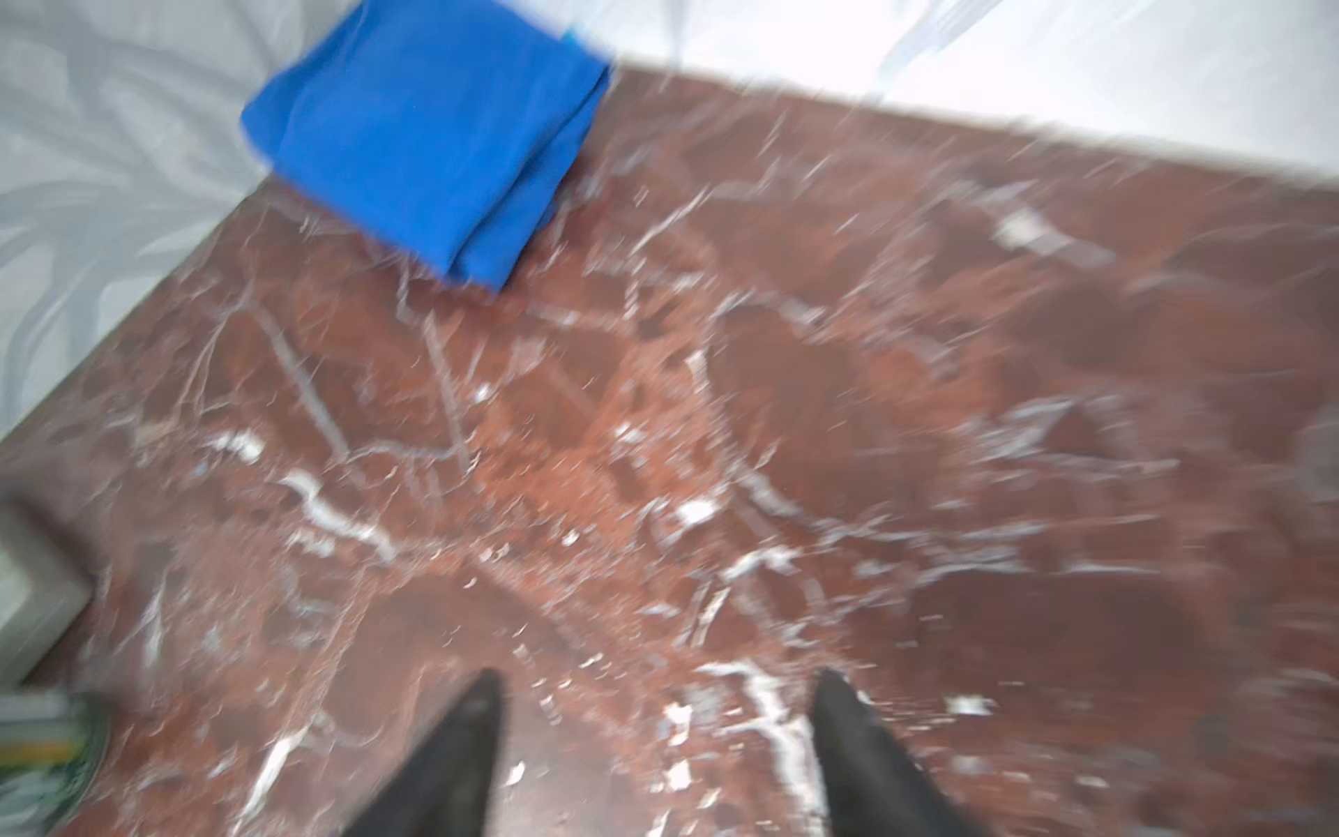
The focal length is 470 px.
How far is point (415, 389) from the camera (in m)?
0.351
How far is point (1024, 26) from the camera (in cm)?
34.9
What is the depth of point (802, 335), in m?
0.321
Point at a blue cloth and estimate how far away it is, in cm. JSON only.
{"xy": [425, 123], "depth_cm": 37.1}
